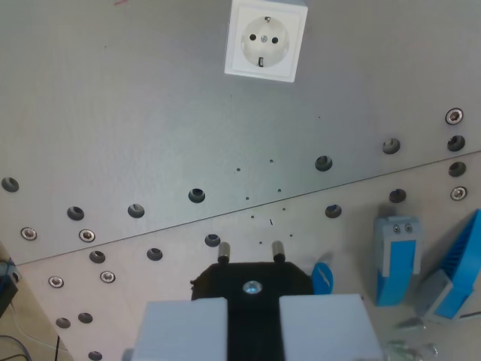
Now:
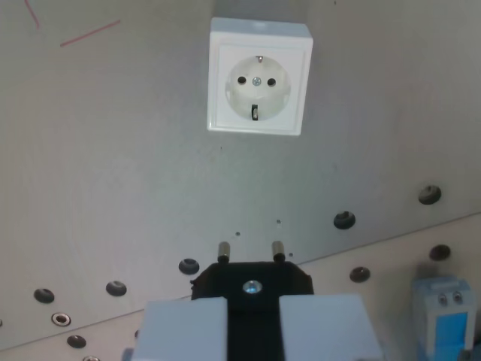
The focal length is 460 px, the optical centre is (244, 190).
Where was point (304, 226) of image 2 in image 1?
[291, 166]
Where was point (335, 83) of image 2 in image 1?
[322, 49]
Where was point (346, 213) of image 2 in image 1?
[325, 157]
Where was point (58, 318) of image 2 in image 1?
[84, 234]
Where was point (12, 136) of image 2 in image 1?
[68, 73]
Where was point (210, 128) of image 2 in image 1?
[226, 72]
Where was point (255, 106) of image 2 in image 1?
[262, 58]
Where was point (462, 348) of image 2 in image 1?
[412, 272]
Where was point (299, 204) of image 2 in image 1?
[289, 147]
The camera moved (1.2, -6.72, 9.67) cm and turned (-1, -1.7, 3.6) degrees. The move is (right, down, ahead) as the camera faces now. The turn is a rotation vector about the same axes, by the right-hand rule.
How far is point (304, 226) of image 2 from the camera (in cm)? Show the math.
Same point in image 1: (291, 166)
Lens distortion: small
Corrected for the turn = (291, 166) rotated by (1, 1.7, -3.6) degrees = (303, 155)
Shift in y = 155 - 226 = -71 px
Pixels from centre = 155 - 190 = -35 px
Depth = (focal length × move down - pixels from centre × move ahead) / shift = (460 × (-6.72) - (-35) × 9.67) / (-71) = (-3091.2 - (-338.45)) / (-71) = -2752.75 / (-71) = 38.8 cm
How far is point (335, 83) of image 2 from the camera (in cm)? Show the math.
Same point in image 1: (322, 49)
Lens distortion: small
Corrected for the turn = (322, 49) rotated by (1, 1.7, -3.6) degrees = (327, 34)
Shift in y = 34 - 83 = -49 px
Pixels from centre = 34 - 190 = -156 px
Depth = (focal length × move down - pixels from centre × move ahead) / shift = (460 × (-6.72) - (-156) × 9.67) / (-49) = (-3091.2 - (-1508.52)) / (-49) = -1582.68 / (-49) = 32.3 cm
